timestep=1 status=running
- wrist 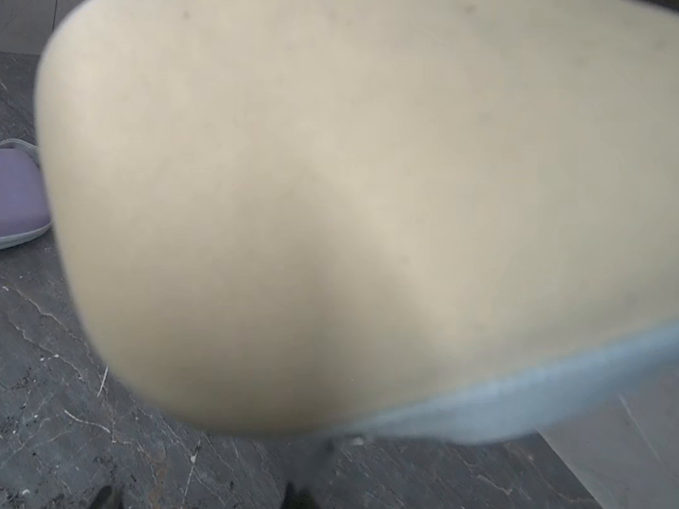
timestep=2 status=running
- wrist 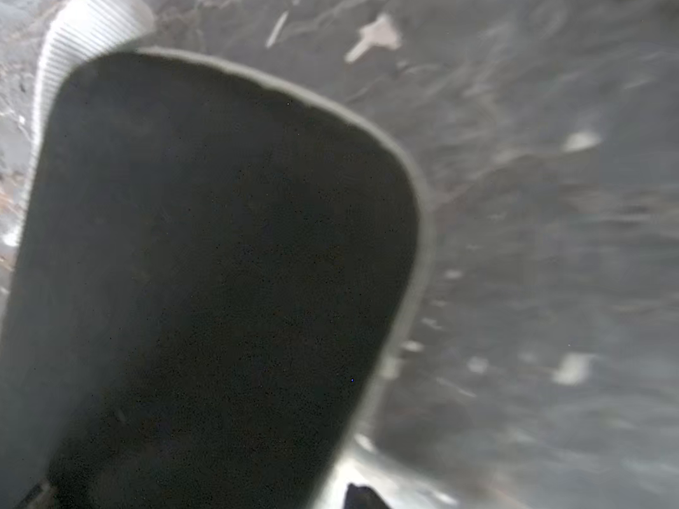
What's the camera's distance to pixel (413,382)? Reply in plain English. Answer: The depth of pixel (413,382) is 11.7cm.
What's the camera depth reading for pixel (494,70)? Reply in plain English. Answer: Pixel (494,70) lies at roughly 10.6cm from the camera.
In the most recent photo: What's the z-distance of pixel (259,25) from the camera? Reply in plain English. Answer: Pixel (259,25) has a depth from the camera of 10.6cm.
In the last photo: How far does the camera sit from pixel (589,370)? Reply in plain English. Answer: The camera sees pixel (589,370) at a depth of 11.5cm.
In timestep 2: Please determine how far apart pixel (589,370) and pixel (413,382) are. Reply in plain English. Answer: The straight-line distance between pixel (589,370) and pixel (413,382) is 3.6cm.
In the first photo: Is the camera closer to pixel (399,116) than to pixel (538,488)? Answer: yes
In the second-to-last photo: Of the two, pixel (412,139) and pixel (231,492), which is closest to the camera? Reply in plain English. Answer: Comparing pixel (412,139) with pixel (231,492), the nearer to the camera is pixel (412,139).
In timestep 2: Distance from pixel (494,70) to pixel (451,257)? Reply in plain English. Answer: Pixel (451,257) and pixel (494,70) sit about 3.8cm from each other.
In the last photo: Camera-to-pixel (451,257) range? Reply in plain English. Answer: Pixel (451,257) has a depth from the camera of 11.2cm.
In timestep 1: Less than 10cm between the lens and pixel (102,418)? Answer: no
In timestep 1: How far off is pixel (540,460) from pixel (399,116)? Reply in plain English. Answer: Pixel (540,460) lies at a distance from pixel (399,116) of about 51.7cm.
